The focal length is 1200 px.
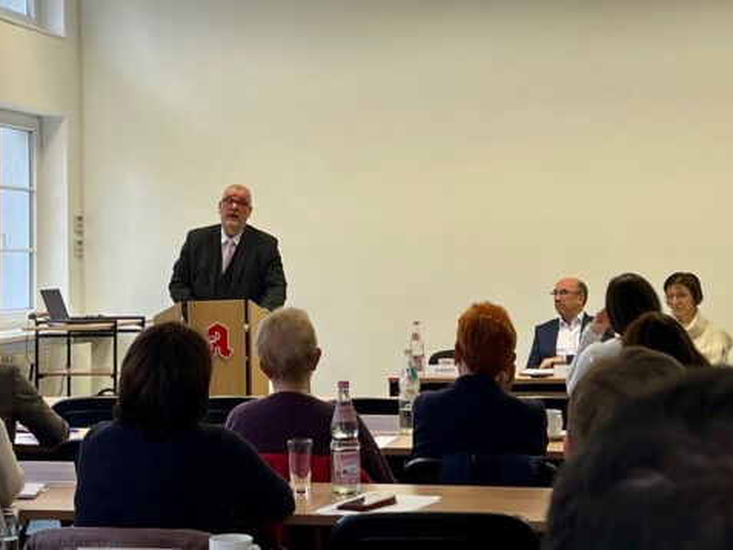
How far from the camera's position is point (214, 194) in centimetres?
1046

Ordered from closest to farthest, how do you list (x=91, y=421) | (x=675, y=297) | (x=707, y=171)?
(x=91, y=421) → (x=675, y=297) → (x=707, y=171)

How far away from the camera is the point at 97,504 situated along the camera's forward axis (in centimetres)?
311

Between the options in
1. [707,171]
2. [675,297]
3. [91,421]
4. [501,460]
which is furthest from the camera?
[707,171]

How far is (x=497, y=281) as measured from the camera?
32.8 ft

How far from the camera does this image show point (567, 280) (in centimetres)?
822

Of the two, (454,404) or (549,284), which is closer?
(454,404)

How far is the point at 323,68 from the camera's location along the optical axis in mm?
10259

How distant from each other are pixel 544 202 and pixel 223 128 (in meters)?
2.85

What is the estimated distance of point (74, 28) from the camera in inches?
415

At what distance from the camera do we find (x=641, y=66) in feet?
31.9

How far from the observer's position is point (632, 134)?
31.9 ft

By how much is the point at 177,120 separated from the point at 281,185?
3.67 ft

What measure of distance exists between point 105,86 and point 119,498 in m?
8.02

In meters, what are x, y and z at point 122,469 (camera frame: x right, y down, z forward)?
(-0.64, 0.51, 3.12)

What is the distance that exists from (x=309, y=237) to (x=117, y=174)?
186cm

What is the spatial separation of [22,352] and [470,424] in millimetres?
6130

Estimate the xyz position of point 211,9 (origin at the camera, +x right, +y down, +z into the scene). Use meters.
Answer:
(-1.37, -2.33, 10.49)

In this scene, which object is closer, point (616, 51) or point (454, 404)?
point (454, 404)

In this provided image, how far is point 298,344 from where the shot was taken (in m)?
4.23

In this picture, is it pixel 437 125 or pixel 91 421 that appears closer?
pixel 91 421

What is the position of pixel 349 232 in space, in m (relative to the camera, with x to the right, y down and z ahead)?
(-0.14, -0.36, 10.21)

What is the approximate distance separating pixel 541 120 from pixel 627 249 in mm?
1267
